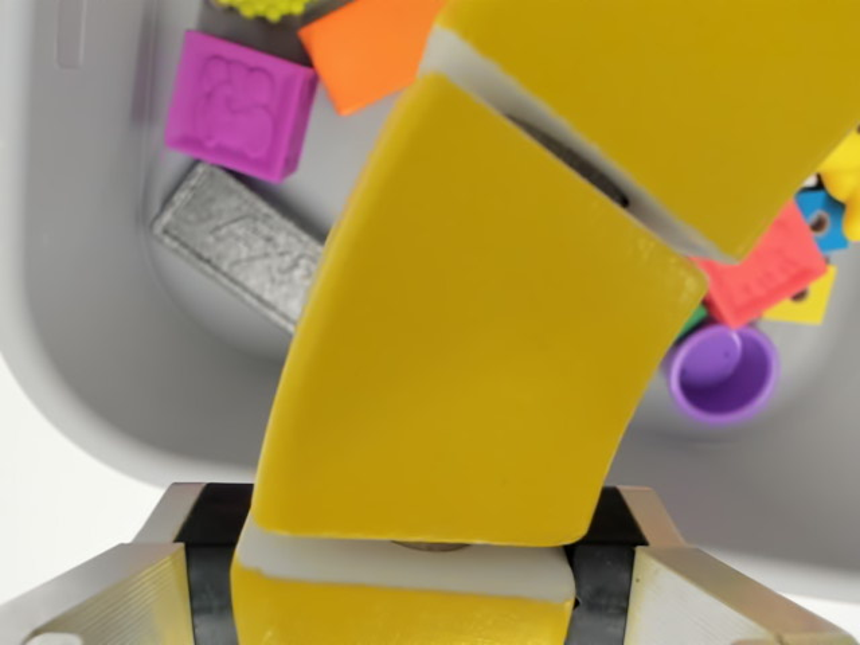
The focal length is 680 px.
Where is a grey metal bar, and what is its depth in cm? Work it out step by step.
Location: (239, 245)
Endpoints: (222, 279), (271, 208)
Size in the image = √((271 − 222)² + (279 − 208)²) = 86 px
True size ≈ 4.6 cm
Depth = focal length × true size / size in the image = 680 × 4.6 / 86 = 36.4 cm
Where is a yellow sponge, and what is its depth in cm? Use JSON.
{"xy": [464, 343], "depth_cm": 7.5}
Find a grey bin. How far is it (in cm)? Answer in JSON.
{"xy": [94, 336], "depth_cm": 31.4}
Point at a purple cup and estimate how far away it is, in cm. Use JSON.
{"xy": [726, 374], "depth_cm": 40.8}
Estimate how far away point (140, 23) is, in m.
0.32
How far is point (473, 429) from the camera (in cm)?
7.9
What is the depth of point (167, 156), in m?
0.36
